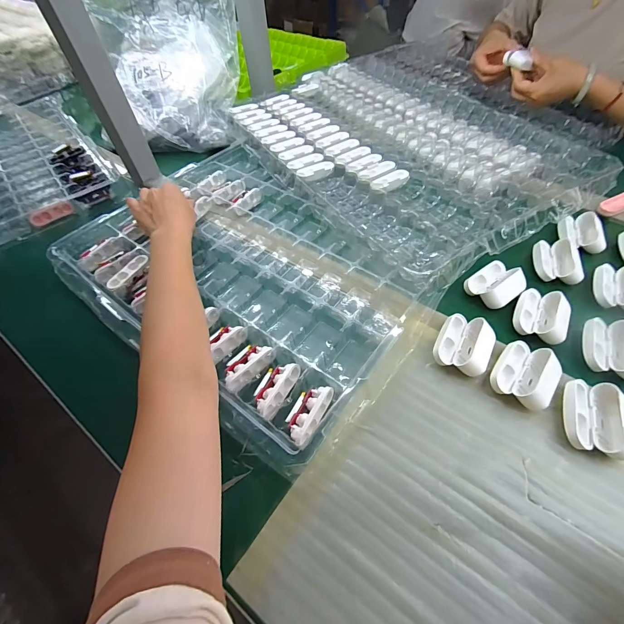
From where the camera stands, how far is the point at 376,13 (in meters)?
1.76

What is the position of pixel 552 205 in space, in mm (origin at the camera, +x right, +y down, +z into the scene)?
(308, -137, 417)

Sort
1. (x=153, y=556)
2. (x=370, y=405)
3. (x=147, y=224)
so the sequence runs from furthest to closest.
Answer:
(x=147, y=224) > (x=370, y=405) > (x=153, y=556)

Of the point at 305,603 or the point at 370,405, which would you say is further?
the point at 370,405

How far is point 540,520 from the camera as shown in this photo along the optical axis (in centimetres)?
26.8

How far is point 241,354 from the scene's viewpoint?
36.0 centimetres

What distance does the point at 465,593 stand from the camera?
0.797 ft

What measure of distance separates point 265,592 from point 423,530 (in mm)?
133

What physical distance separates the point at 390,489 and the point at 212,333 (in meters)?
0.25

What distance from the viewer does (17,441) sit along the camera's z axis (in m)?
1.05

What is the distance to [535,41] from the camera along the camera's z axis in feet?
2.26

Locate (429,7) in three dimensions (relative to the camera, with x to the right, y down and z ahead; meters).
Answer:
(0.531, -1.371, 1.466)

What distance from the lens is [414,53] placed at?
864 millimetres

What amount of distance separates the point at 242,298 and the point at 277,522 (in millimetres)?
238

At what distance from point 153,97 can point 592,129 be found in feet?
2.74

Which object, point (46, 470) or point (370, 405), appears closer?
point (370, 405)

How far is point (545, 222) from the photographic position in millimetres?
410

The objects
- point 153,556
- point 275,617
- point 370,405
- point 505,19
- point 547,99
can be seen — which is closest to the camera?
point 153,556

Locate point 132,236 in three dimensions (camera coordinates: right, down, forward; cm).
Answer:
(-26.8, -11.2, 48.4)

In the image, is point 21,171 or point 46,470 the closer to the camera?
point 21,171

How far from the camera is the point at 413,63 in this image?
32.82 inches

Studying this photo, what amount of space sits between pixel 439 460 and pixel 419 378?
79 millimetres

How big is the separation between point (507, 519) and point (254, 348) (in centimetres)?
27.8
